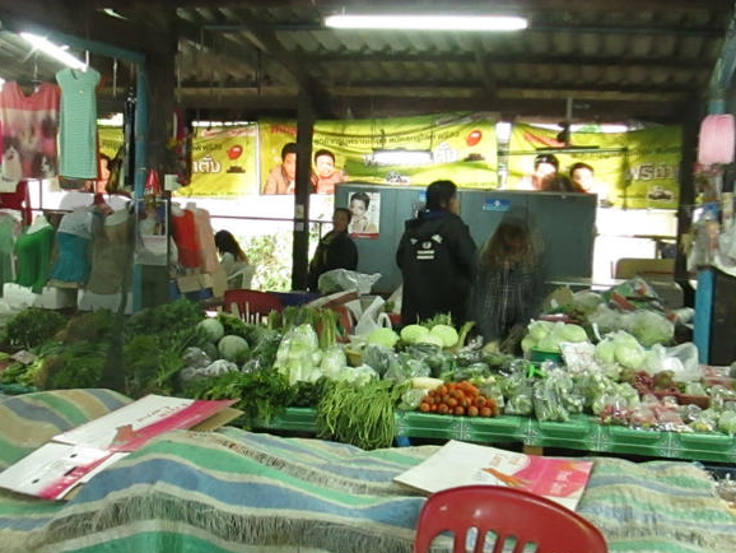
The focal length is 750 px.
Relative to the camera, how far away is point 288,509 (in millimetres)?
2155

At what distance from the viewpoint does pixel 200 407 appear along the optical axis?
10.1 feet

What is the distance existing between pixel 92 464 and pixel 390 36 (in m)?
6.58

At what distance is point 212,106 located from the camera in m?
11.2

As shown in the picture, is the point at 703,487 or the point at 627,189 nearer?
the point at 703,487

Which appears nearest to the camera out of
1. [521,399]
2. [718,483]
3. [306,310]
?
[718,483]

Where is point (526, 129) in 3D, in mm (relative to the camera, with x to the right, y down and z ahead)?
(2200, -2041, 10598)

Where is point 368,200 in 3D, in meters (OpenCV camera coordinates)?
(0.00, -1.01, 10.08)

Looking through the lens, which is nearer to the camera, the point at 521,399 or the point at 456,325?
the point at 521,399

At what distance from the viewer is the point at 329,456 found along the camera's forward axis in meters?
2.72

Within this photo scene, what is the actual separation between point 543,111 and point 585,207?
1.50 m

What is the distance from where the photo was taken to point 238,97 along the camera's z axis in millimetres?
11052

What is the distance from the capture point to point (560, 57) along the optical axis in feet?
28.3

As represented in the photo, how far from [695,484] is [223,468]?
1.55 meters

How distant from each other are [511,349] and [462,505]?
352cm

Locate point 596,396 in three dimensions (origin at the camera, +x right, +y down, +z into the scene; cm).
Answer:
(122, 64, 404)

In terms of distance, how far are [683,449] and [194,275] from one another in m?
5.09

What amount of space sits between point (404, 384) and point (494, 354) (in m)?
0.99

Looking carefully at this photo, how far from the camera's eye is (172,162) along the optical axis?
710 centimetres

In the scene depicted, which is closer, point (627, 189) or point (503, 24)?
point (503, 24)

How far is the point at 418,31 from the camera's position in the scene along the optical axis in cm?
787

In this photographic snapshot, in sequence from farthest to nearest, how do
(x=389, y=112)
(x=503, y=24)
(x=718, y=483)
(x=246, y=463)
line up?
1. (x=389, y=112)
2. (x=503, y=24)
3. (x=718, y=483)
4. (x=246, y=463)

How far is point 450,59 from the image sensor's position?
28.9 feet
